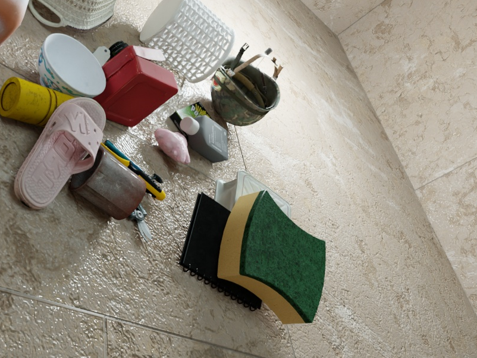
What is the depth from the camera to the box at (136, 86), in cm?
113.3
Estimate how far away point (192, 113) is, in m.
1.39
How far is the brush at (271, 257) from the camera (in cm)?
115.4
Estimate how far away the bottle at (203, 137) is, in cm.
132.2
